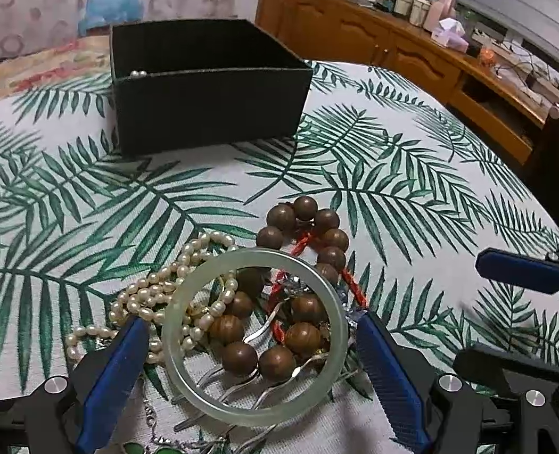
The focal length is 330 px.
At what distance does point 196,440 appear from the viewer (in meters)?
0.102

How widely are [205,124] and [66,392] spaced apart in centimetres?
17.3

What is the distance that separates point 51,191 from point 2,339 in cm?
9.4

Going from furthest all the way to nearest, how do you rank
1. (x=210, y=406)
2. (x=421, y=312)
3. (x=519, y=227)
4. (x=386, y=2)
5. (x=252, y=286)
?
1. (x=386, y=2)
2. (x=519, y=227)
3. (x=421, y=312)
4. (x=252, y=286)
5. (x=210, y=406)

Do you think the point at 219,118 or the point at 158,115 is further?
the point at 219,118

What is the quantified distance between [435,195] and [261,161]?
0.455 ft

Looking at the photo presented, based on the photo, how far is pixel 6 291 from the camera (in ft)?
0.377

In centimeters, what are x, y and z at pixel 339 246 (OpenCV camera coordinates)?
(3.0, 0.9, 16.1)

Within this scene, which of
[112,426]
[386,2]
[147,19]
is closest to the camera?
[112,426]

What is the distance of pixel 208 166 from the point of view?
0.660 ft

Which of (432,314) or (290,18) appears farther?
(290,18)

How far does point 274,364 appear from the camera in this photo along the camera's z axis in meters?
0.109

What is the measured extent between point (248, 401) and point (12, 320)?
0.113m

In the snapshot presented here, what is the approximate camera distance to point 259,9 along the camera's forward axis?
1.914 m

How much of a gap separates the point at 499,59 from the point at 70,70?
5.774 feet

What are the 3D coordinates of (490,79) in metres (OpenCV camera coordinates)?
(0.785, -0.540, 0.934)

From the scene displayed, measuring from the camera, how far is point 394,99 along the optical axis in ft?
1.150

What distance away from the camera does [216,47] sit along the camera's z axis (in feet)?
0.881

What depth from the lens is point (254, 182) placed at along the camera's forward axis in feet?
0.657

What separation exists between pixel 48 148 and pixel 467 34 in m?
1.699

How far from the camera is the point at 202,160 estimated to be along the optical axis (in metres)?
0.203

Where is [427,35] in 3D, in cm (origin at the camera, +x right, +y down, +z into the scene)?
(68.0, -85.5, 118.3)

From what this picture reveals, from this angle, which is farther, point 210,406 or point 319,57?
point 319,57
